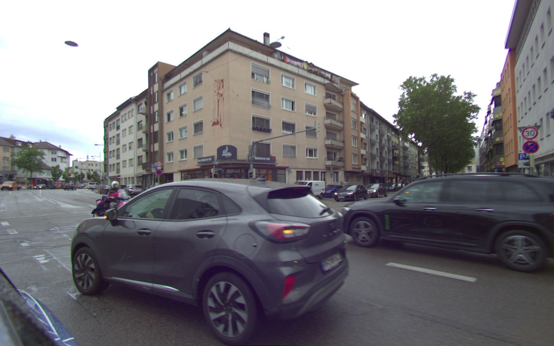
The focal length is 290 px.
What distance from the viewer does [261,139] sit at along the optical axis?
32.5 metres

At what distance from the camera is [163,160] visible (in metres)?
41.5

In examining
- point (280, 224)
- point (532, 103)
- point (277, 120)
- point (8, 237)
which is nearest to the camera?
point (280, 224)

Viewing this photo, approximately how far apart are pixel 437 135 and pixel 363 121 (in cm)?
1265

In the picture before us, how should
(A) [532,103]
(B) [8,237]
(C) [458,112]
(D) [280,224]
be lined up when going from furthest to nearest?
(C) [458,112]
(A) [532,103]
(B) [8,237]
(D) [280,224]

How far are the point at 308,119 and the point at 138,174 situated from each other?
3078cm

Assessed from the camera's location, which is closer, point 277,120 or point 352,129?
point 277,120

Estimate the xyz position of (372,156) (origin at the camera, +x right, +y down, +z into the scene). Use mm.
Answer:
(20183, -2953, 58211)

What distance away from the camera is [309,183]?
37.8 meters

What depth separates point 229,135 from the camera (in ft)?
96.6

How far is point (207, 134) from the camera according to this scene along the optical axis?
106ft

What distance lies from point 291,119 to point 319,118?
18.6ft

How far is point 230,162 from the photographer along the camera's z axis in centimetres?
2803

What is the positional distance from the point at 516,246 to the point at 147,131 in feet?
154

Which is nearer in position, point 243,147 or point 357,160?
point 243,147

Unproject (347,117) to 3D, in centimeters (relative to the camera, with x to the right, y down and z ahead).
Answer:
(1123, -792, 4298)

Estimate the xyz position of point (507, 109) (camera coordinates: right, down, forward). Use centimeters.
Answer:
(2682, -695, 3287)

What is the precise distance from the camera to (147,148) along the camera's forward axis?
44.5 meters

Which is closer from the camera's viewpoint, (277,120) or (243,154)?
(243,154)

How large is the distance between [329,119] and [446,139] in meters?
17.5

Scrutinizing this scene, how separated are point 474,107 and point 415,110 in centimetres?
1178

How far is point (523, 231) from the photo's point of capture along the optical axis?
4.78 metres

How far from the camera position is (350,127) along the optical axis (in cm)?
4523
